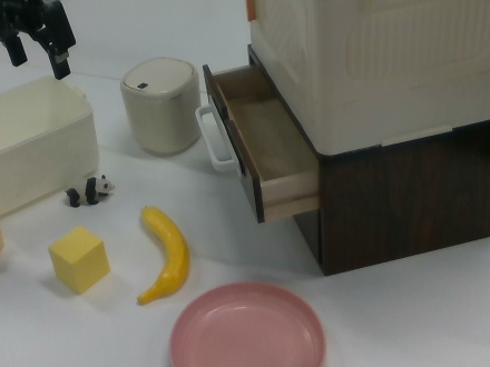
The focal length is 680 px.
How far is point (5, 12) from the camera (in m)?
0.853
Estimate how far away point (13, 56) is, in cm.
92.1
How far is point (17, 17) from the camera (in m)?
0.839
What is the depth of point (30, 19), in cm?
83.8
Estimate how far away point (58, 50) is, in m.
0.832
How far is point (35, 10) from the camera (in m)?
0.827
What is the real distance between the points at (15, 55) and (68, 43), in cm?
12.2
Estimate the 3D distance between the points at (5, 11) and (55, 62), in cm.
9.0
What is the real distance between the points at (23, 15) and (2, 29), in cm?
5.7
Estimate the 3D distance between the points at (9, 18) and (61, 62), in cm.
8.9
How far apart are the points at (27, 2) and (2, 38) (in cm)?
10.0
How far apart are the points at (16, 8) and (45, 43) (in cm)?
5.8
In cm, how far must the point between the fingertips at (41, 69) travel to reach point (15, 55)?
4.7
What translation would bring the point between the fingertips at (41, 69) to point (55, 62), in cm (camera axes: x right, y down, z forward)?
2.7, -0.4, -4.8
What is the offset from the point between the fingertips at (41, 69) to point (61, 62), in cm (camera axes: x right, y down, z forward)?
3.6, -0.4, -4.9
